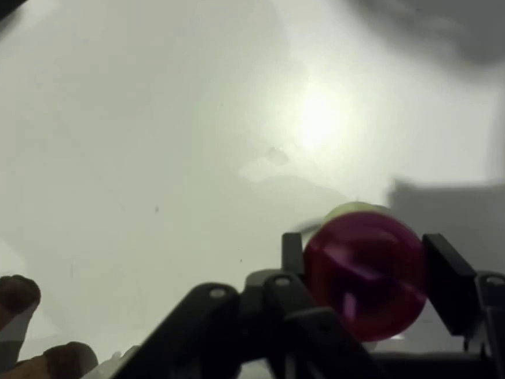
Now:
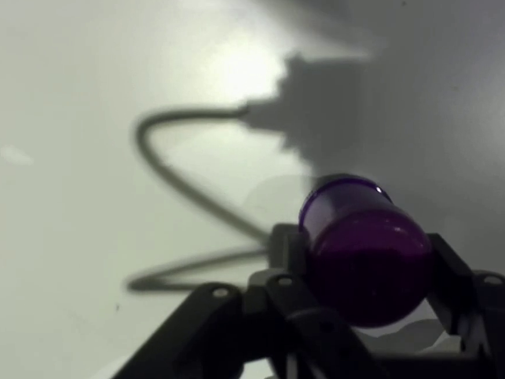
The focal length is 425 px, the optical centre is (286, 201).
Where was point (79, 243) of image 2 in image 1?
[144, 151]
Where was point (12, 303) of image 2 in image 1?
[85, 190]
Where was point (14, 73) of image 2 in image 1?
[134, 17]
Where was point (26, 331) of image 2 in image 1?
[89, 214]
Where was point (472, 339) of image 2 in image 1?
on the gripper
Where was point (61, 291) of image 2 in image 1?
[122, 187]
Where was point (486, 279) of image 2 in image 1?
on the gripper
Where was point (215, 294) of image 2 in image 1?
on the gripper
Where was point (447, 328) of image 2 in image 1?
on the gripper
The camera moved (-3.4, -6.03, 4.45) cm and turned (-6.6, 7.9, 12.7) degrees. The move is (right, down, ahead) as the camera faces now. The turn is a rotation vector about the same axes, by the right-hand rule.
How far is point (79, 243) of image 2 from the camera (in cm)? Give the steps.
Same point in image 1: (144, 151)
Lens distortion: small
Corrected for the turn = (144, 151) rotated by (6.6, -7.9, -12.7) degrees = (59, 138)
Disparity in y = 138 - 243 = -105 px
Pixels from centre = 138 - 201 = -63 px
Depth = (focal length · move down - pixels from centre · move ahead) / disparity = (425 · (-6.03) - (-63) · 4.45) / (-105) = (-2562.75 - (-280.35)) / (-105) = -2282.4 / (-105) = 21.7 cm
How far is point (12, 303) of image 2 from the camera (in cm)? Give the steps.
Same point in image 1: (85, 190)
Lens distortion: small
Corrected for the turn = (85, 190) rotated by (6.6, -7.9, -12.7) degrees = (4, 193)
Disparity in y = 193 - 303 = -110 px
Pixels from centre = 193 - 201 = -8 px
Depth = (focal length · move down - pixels from centre · move ahead) / disparity = (425 · (-6.03) - (-8) · 4.45) / (-110) = (-2562.75 - (-35.6)) / (-110) = -2527.15 / (-110) = 23.0 cm
